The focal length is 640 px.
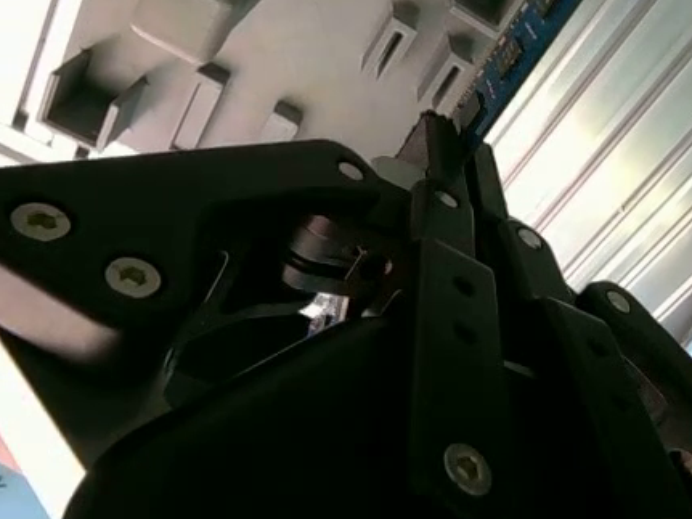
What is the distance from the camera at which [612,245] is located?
41.5cm

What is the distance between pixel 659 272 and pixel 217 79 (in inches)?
12.45

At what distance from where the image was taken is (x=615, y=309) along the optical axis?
118 millimetres

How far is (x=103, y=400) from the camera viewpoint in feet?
0.25

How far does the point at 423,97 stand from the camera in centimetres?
33.9

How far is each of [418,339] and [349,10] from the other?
11.58 inches

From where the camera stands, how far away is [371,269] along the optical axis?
116mm

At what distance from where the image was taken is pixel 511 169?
0.39m

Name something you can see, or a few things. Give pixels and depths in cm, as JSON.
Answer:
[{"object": "stick", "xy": [529, 29], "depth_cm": 14.0}]

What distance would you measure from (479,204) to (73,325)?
0.09m

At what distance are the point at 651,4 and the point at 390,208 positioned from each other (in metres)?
0.29

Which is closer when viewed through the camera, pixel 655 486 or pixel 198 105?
pixel 655 486

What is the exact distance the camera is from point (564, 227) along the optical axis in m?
0.41

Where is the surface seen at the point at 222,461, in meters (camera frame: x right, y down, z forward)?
(-0.012, 0.020, 0.066)

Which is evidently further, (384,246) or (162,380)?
(384,246)

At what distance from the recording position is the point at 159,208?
89 mm

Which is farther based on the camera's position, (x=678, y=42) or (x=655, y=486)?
(x=678, y=42)

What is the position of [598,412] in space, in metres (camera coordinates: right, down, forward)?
(0.033, 0.020, 0.082)
